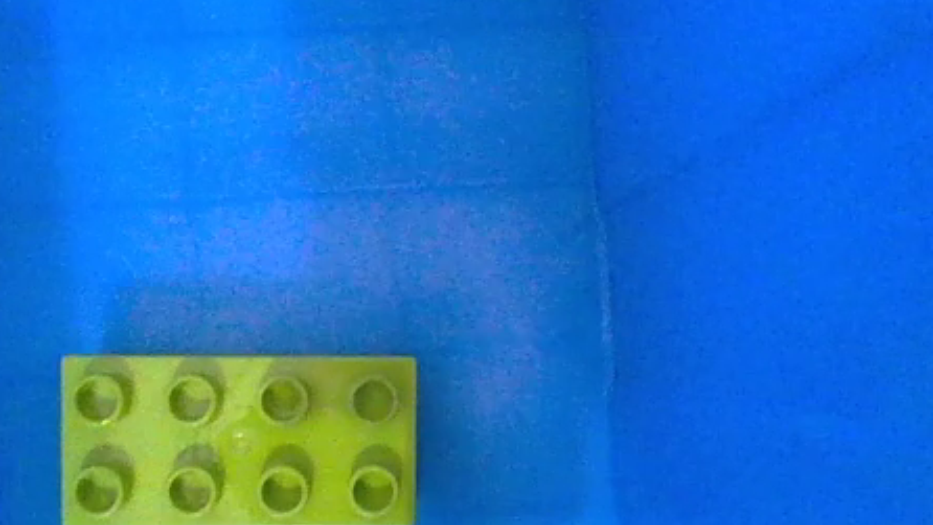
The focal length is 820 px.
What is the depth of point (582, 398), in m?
0.17
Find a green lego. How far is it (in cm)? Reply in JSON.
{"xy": [174, 442], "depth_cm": 14.6}
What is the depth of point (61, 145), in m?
0.16
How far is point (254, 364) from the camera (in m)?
0.15
